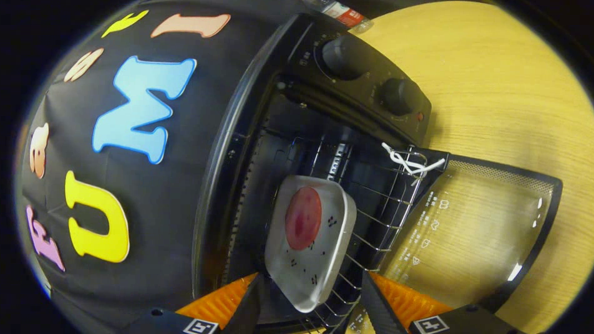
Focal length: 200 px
how far is it the white square plate at x=313, y=270 to the black toaster oven at x=348, y=83
A rough figure will do. Answer in a sentence.
The white square plate at x=313, y=270 and the black toaster oven at x=348, y=83 are 18 centimetres apart.
how far is it the point at x=474, y=202 to the point at x=460, y=191
A rough figure will do. Answer in a sentence.
The point at x=474, y=202 and the point at x=460, y=191 are 2 centimetres apart.
how far is it the point at x=394, y=111 to the point at x=314, y=82
A rough figure will do. Answer in a sentence.
The point at x=394, y=111 and the point at x=314, y=82 are 7 centimetres apart.
how far is it the point at x=470, y=300 to the point at x=173, y=271
A rough figure will do. Answer in a sentence.
The point at x=470, y=300 and the point at x=173, y=271 are 78 centimetres apart.
which is deeper the black toaster oven at x=348, y=83 or the point at x=330, y=330
Answer in a sentence.
Of the black toaster oven at x=348, y=83 and the point at x=330, y=330, the one with the larger depth is the point at x=330, y=330.
What depth would a depth sensor at the camera report for the white square plate at x=313, y=270? A rough figure will do. Answer in a sentence.
In this image, the depth of the white square plate at x=313, y=270 is roughly 16 centimetres.
From the camera's point of view, which is nearer: the point at x=460, y=191 or the point at x=173, y=271? Answer in a sentence.
Comparing how far the point at x=460, y=191 and the point at x=173, y=271 are from the camera, the nearer is the point at x=460, y=191.
